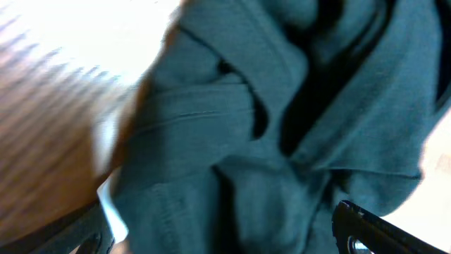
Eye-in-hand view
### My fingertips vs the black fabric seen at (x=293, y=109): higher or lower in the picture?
Lower.

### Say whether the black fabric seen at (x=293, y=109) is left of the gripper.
No.

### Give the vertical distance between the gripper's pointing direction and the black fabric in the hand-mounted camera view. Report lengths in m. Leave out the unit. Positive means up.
0.029

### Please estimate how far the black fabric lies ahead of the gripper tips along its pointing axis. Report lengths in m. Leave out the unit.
0.038

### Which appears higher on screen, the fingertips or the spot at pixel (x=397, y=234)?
The fingertips.

